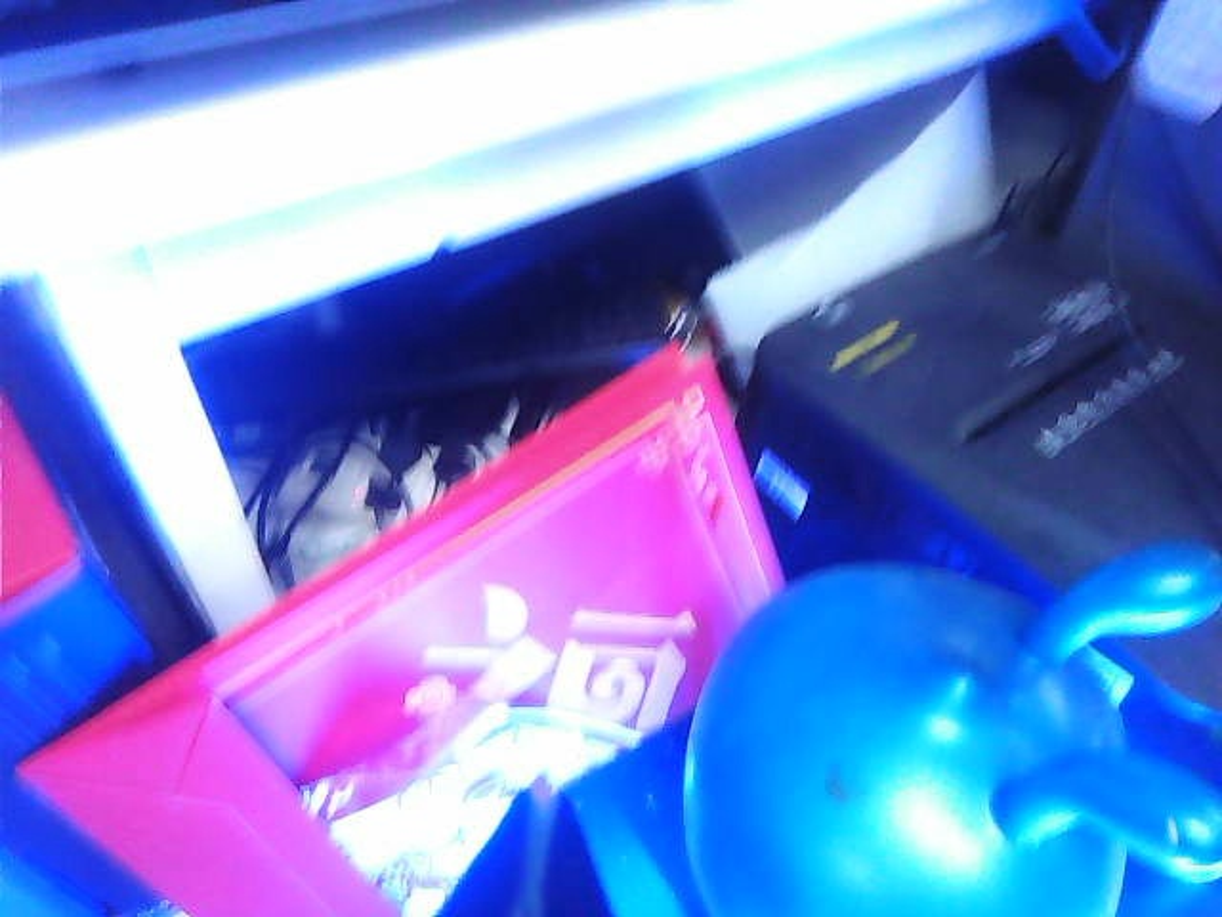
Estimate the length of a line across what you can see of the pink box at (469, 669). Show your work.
Actual size ≈ 41.4 cm
Opposite edges: (143, 880), (751, 488)
Apparent size = √((751 − 143)² + (880 − 488)²) = 723 px
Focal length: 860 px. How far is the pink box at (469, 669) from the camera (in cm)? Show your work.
Depth = focal length × actual size ÷ apparent size = 860 × 41.4 ÷ 723 = 49.2 cm
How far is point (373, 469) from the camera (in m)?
0.678
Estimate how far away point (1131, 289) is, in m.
0.718
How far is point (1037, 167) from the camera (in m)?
0.766
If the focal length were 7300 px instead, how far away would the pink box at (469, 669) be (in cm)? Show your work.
Depth = focal length × actual size ÷ apparent size = 7300 × 41.4 ÷ 723 = 418.0 cm
